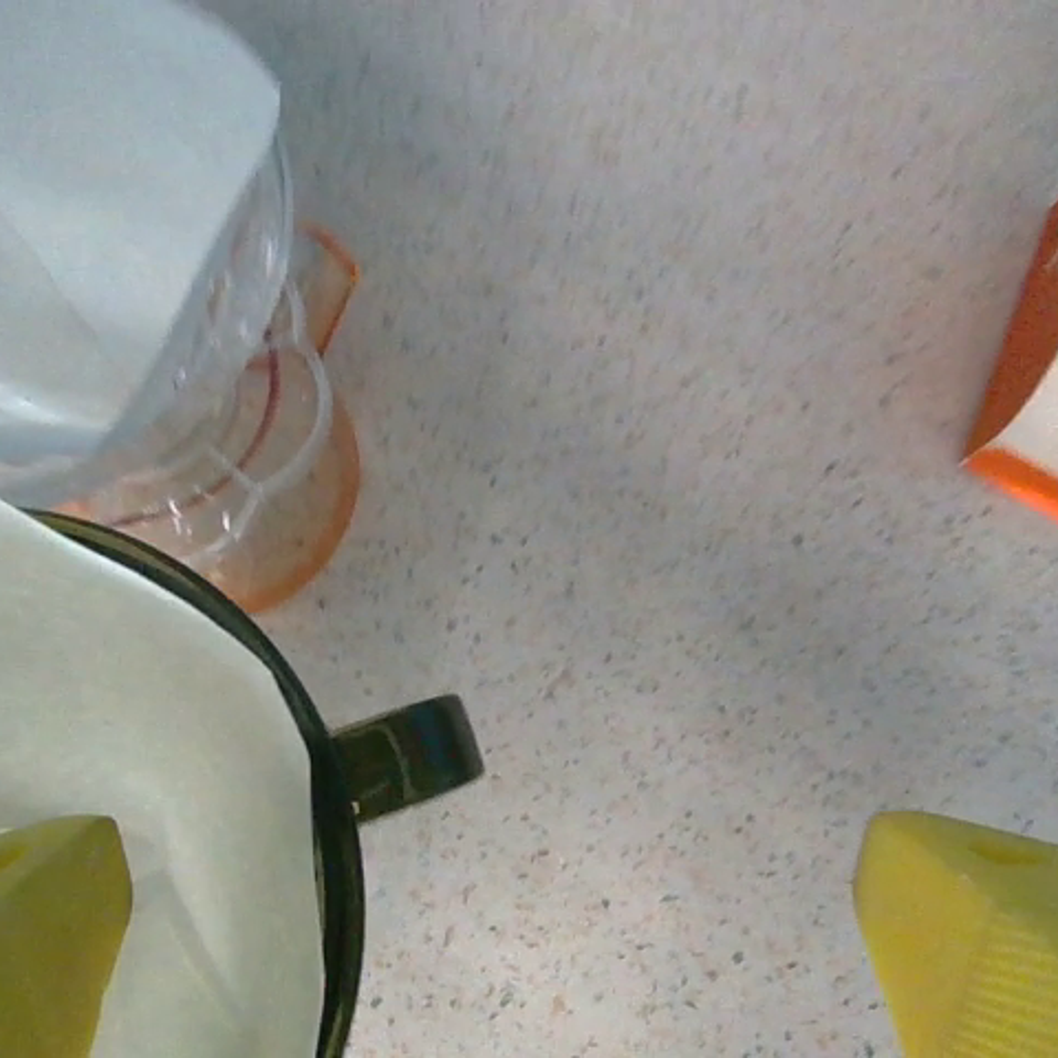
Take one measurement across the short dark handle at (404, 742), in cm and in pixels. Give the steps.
Actual span: about 1.4 cm
Edges: (393, 709), (424, 801)
Apparent span = sqrt((424 - 393)^2 + (801 - 709)^2) = 97 px
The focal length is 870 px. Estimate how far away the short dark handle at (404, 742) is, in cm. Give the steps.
Distance from the camera = focal length * actual span / apparent span = 870 * 1.4 / 97 = 12.6 cm
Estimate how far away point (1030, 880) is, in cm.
7.2
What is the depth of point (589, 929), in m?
0.281
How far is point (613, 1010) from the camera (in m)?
0.276
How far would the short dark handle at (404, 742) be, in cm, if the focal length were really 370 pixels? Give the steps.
Distance from the camera = focal length * actual span / apparent span = 370 * 1.4 / 97 = 5.3 cm
